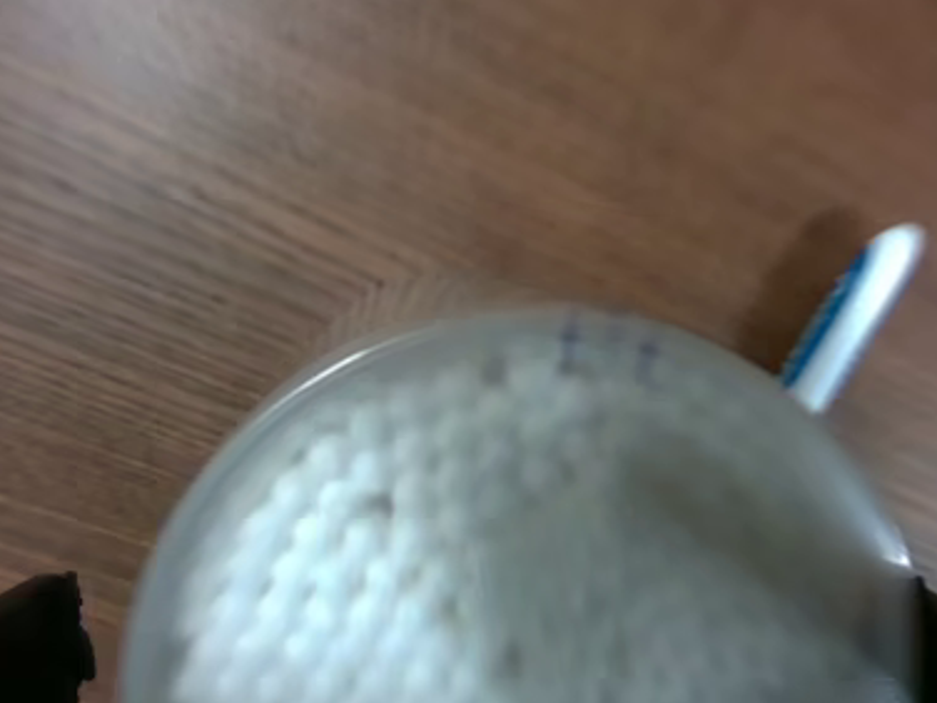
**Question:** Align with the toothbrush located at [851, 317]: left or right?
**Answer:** right

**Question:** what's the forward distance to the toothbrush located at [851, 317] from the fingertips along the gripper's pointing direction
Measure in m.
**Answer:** ~0.069 m

